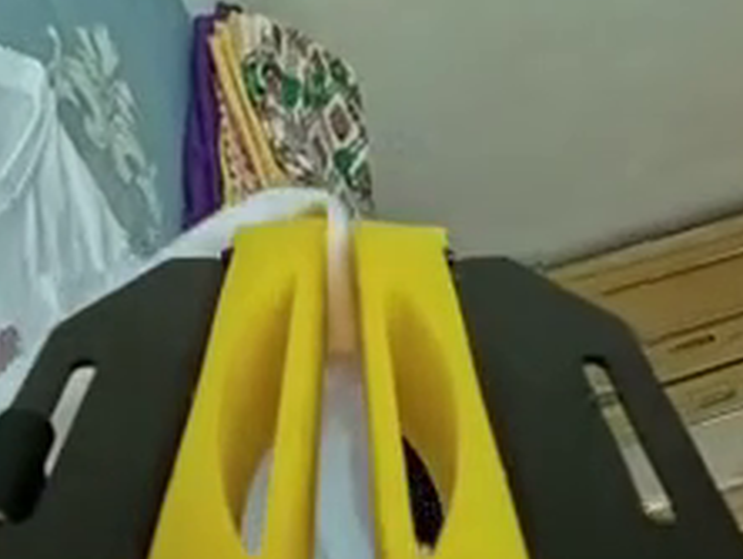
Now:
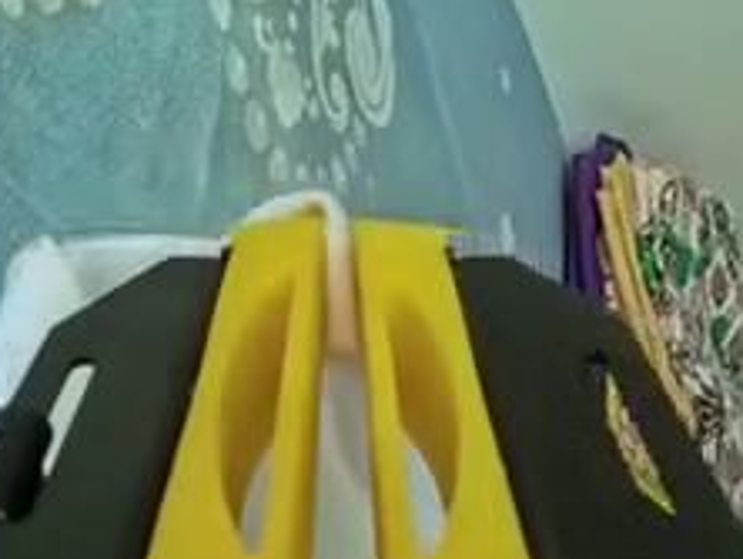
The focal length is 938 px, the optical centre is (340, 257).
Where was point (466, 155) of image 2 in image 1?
out of view
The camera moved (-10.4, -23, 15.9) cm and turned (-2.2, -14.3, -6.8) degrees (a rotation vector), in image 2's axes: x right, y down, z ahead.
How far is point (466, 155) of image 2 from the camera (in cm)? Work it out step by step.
Match in image 1: out of view, so can't triangulate
Depth: about 59.9 cm
